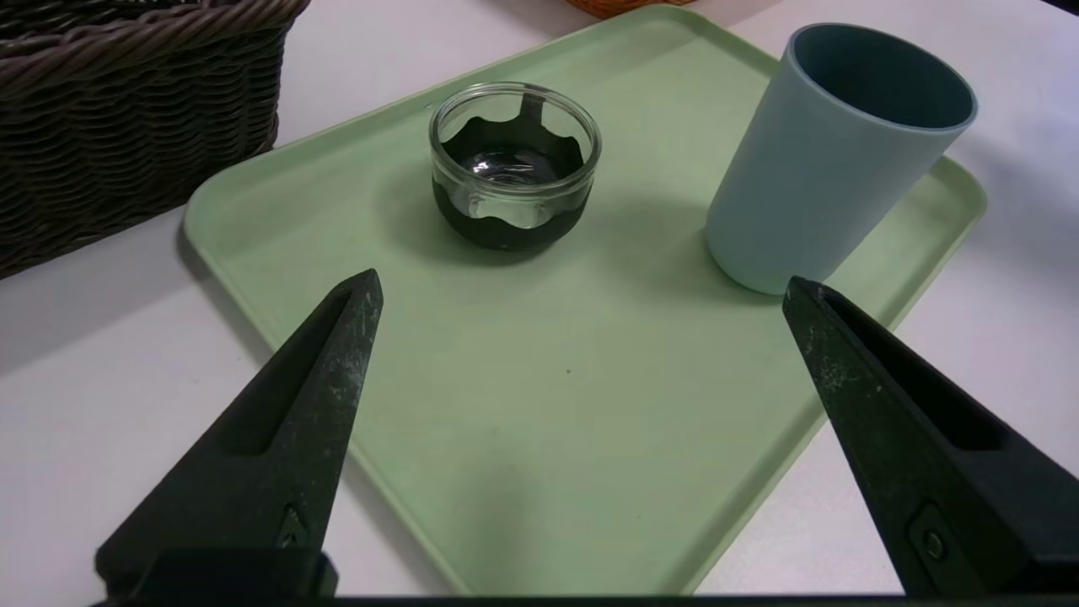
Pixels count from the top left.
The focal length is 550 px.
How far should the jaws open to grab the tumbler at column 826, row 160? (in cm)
7 cm
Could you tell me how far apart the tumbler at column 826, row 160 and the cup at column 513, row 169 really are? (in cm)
14 cm
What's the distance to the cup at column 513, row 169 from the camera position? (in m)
0.28 m
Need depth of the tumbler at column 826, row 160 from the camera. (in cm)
20 cm
